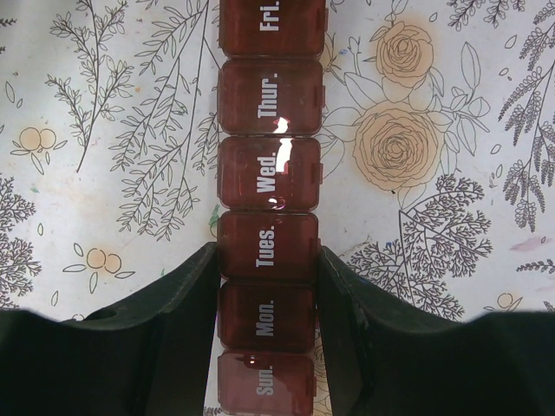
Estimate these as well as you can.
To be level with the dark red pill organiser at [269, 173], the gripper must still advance one centimetre.
